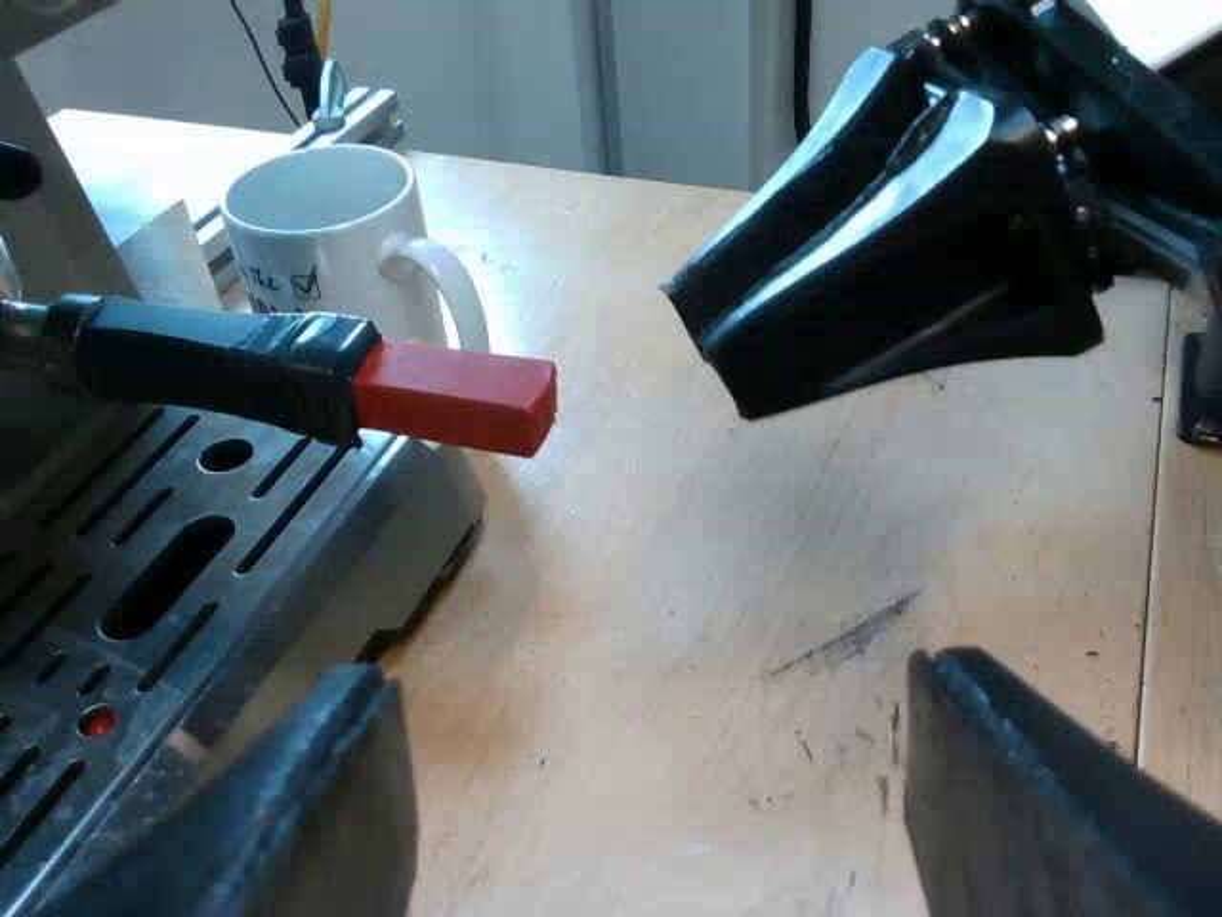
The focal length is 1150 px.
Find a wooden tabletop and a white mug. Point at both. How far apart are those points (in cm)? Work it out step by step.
Wooden tabletop: pixel (764, 612), depth ≈ 41.7 cm
White mug: pixel (325, 230), depth ≈ 45.7 cm
Offset across the image ≈ 22.3 cm
Depth offset = 45.7 − 41.7 = 4.0 cm
Total distance = √(offset across the image² + depth offset²) = √(22.3² + 4.0²) = 22.7 cm
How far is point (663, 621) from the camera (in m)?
0.42
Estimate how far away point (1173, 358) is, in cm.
51.7
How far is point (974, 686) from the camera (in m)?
0.10
